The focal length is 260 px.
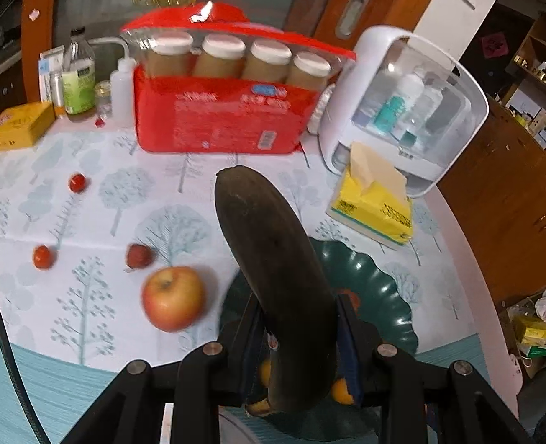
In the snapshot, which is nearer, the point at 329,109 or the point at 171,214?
the point at 171,214

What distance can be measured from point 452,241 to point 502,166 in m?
1.53

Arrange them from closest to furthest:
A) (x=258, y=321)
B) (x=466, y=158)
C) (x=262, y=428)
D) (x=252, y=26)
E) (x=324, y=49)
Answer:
(x=258, y=321) < (x=262, y=428) < (x=252, y=26) < (x=324, y=49) < (x=466, y=158)

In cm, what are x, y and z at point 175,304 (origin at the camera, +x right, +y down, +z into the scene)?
(-8.5, 7.0, 20.4)

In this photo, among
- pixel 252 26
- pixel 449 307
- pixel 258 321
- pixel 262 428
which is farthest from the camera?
pixel 449 307

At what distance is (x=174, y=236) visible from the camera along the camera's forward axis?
306 millimetres

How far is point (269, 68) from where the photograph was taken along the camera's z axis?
0.31m

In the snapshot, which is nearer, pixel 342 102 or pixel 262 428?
pixel 262 428

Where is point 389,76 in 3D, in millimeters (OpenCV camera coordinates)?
(218, -289, 408)

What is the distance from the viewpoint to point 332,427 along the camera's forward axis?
0.629 ft

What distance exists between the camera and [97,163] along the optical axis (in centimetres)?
34.3

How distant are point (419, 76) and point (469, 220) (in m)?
1.70

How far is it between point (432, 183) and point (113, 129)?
64.4 cm

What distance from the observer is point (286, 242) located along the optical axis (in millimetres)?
94

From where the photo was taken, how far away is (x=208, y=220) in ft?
1.10

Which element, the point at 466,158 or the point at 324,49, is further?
the point at 466,158

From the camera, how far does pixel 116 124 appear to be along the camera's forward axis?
1.332 ft

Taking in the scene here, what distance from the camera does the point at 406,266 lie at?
376 mm

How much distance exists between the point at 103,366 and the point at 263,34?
42.9cm

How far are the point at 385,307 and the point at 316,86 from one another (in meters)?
0.33

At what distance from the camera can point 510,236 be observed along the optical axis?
1.20m

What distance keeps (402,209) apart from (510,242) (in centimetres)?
164.2

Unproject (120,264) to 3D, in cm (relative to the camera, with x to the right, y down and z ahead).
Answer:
(-18.0, 4.7, 26.2)
